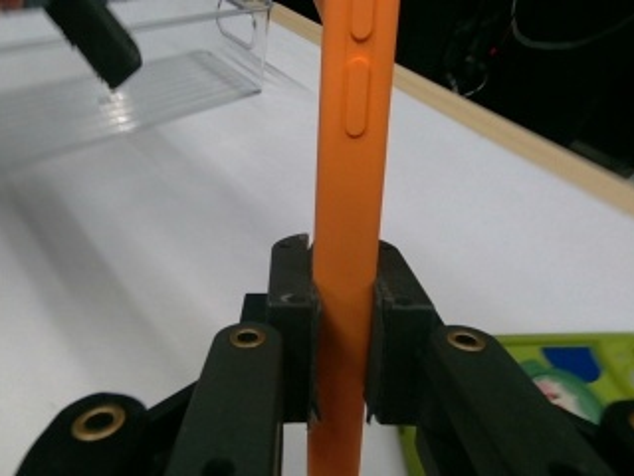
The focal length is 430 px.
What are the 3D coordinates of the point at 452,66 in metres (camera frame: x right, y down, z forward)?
(0.441, -0.561, 1.435)

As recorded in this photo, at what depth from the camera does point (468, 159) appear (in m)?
0.353

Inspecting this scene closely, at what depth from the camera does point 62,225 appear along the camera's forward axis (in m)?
0.233

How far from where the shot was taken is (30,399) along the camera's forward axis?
0.548 ft

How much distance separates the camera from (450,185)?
1.057 ft

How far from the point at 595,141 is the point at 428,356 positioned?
1.691m

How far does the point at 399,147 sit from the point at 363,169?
0.291 meters

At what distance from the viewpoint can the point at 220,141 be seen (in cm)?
31.4

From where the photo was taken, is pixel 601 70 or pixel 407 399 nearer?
pixel 407 399

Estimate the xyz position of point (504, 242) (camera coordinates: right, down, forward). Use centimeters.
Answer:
(12.0, 0.3, 28.6)

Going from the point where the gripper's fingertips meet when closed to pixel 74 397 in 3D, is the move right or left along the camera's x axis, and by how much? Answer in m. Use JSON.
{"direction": "left", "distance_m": 0.102}

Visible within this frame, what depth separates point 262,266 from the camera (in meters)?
0.237

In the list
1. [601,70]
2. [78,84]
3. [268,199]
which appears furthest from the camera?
[601,70]

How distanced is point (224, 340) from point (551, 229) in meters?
0.296

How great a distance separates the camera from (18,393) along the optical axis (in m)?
0.168

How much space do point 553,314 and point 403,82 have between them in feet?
1.068

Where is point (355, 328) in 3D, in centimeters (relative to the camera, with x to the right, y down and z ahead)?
(0.7, 1.7, 8.1)

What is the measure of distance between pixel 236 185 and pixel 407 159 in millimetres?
136

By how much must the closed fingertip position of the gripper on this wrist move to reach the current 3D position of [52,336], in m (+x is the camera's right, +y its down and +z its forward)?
(-0.122, 0.038, 0.075)

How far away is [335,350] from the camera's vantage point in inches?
3.24

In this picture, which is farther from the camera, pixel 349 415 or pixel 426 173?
pixel 426 173

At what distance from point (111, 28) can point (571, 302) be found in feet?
0.912

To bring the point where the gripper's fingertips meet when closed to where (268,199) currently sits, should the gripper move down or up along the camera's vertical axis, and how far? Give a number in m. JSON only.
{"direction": "up", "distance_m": 0.032}

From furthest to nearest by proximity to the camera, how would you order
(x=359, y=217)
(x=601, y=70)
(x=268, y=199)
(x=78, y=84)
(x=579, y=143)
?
1. (x=579, y=143)
2. (x=601, y=70)
3. (x=78, y=84)
4. (x=268, y=199)
5. (x=359, y=217)

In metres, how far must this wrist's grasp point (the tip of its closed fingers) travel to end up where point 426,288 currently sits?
0.149

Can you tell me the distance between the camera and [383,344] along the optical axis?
7.4cm

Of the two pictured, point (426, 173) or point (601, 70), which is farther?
point (601, 70)
